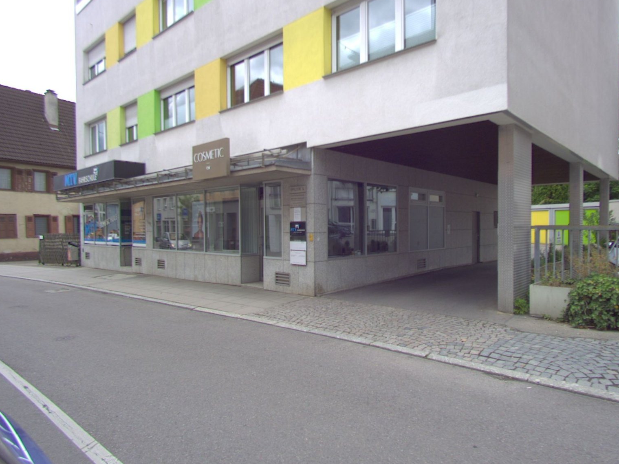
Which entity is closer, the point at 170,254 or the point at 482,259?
the point at 170,254

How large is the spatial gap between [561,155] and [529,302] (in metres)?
5.11

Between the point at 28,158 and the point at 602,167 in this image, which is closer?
the point at 602,167

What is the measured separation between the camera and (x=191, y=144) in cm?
1190

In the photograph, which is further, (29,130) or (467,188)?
(29,130)

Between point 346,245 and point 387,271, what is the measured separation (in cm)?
153

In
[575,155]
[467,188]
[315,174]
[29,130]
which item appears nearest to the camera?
[315,174]

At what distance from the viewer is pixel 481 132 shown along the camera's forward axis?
7586mm

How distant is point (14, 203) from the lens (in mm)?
25453

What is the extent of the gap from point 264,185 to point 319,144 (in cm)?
191

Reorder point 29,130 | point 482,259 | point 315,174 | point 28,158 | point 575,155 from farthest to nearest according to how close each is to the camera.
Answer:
point 29,130 → point 28,158 → point 482,259 → point 575,155 → point 315,174

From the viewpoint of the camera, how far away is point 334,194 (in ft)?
32.6

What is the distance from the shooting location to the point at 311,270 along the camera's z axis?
28.7 feet

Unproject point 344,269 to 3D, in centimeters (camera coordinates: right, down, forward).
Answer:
(82, 84, 945)

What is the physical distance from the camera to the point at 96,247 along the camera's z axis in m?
17.6

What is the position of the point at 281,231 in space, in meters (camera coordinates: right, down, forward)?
(-0.71, -0.02, 10.58)

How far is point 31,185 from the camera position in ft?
86.0

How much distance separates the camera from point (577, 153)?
31.1ft

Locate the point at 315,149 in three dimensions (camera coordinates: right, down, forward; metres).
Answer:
(0.13, -1.71, 8.69)

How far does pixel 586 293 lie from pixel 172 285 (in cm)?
953

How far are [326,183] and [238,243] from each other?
11.1 feet

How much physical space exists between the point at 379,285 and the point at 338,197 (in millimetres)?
2340

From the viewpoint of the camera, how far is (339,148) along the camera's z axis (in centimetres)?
922
